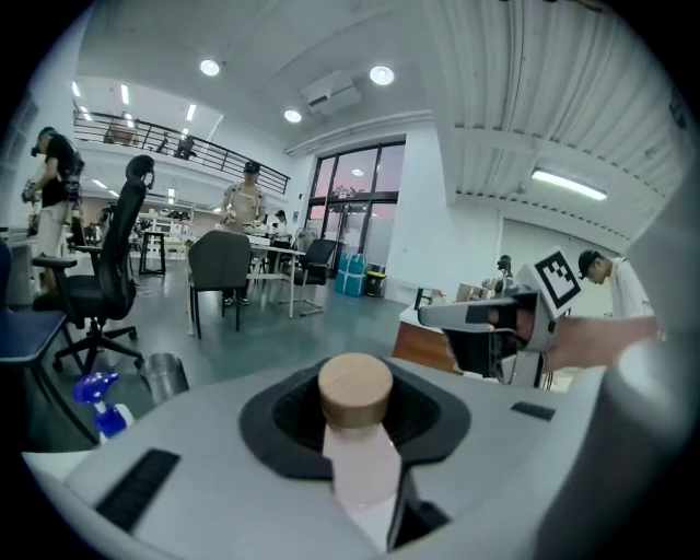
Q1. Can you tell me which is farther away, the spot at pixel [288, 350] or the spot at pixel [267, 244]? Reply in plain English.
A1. The spot at pixel [267, 244] is the more distant one.

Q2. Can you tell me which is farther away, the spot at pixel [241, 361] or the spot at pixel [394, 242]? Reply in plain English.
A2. The spot at pixel [394, 242] is the more distant one.

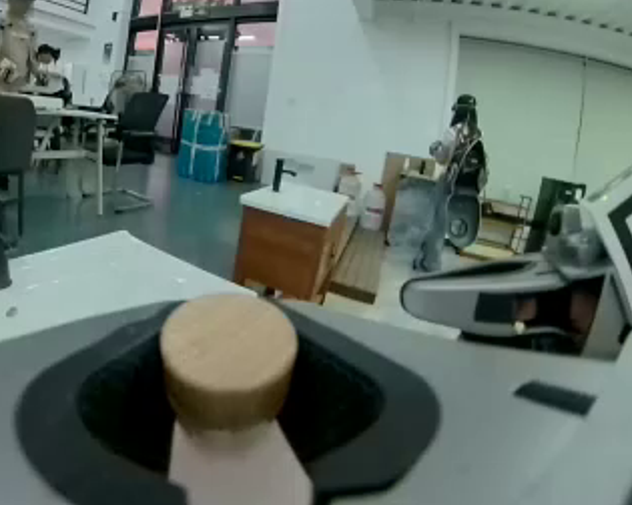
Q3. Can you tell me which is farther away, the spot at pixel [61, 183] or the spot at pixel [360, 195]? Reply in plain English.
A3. The spot at pixel [360, 195] is the more distant one.

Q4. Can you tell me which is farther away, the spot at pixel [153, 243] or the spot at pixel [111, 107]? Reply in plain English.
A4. The spot at pixel [111, 107] is the more distant one.

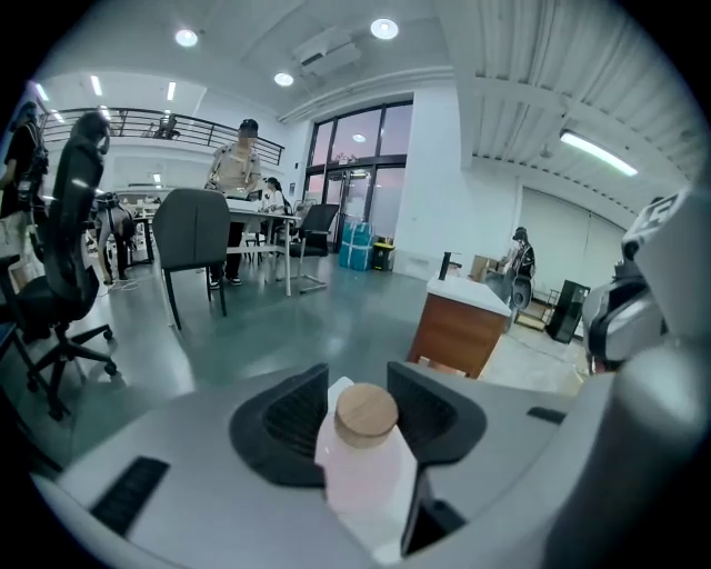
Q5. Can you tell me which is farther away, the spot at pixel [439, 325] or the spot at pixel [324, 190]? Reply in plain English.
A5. The spot at pixel [324, 190] is the more distant one.

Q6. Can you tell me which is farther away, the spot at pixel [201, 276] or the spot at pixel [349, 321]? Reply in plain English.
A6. The spot at pixel [201, 276] is the more distant one.

